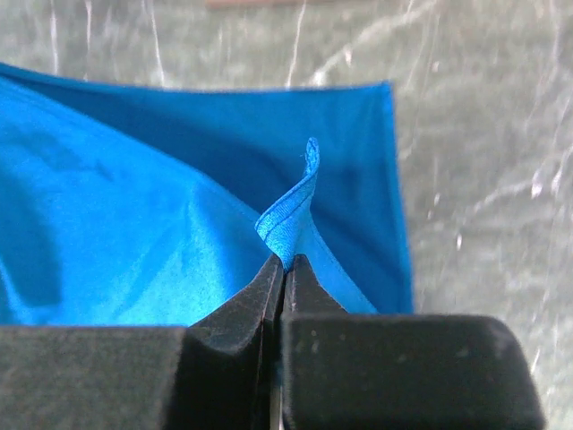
Work out how far point column 87, row 140 is from the camera's viewpoint. Give it in inches.
=> Roughly 12.3 inches.
quick check: point column 106, row 215 or point column 94, row 403 closer to cam?
=> Point column 94, row 403.
Could you work out the distance between point column 150, row 223 and point column 106, row 215 (inches)?
=> Roughly 1.5 inches.
Estimate the distance between the camera and point column 150, row 223. Give it in inches.
=> Roughly 12.2 inches.
